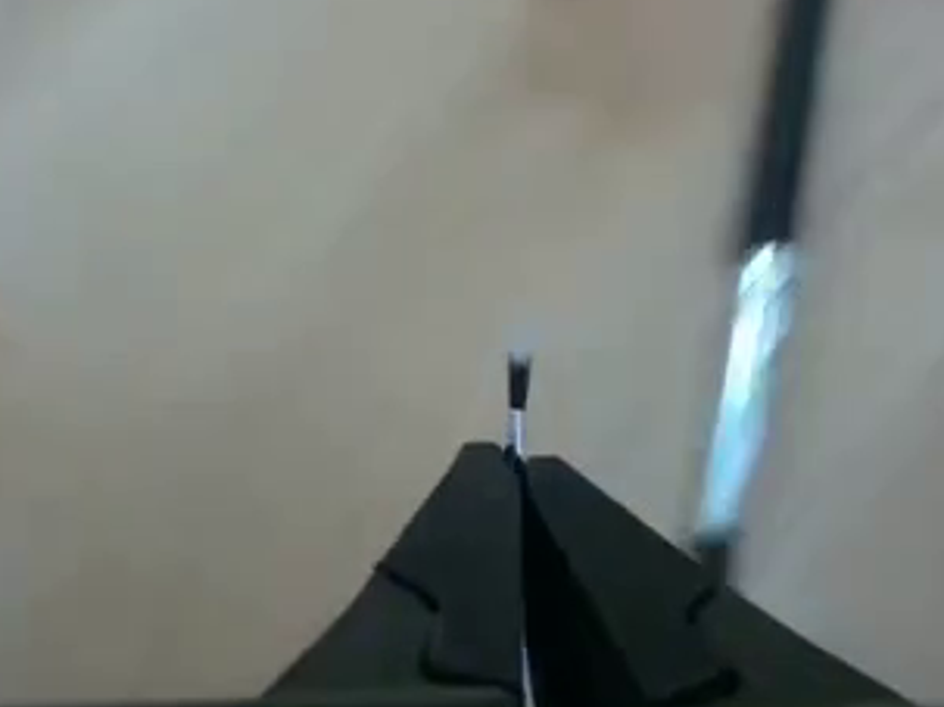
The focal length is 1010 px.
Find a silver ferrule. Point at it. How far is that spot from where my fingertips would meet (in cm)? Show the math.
Where the fingertips would meet: at (529, 496), depth ≈ 11.0 cm
Silver ferrule: at (761, 313), depth ≈ 14.9 cm
Forward = object depth − fingertip depth = 14.9 − 11.0 = 3.9 cm
Right of the fingertips ≈ 3.8 cm
Down from the fingertips ≈ -2.0 cm
Total distance = √(forward² + right² + down²) = √(3.9² + 3.8² + (-2.0)²) = 5.8 cm
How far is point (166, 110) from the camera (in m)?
0.158
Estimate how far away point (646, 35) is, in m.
0.162
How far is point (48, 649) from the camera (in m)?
0.135
